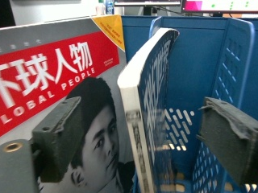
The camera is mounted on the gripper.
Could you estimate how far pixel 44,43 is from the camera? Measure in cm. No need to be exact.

Around 14 cm.

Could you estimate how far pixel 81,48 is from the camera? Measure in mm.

Around 184 mm.

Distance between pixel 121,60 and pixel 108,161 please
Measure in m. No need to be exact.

Around 0.14 m.

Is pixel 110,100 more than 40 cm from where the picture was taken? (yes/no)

No.

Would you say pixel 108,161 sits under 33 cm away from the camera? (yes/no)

Yes.

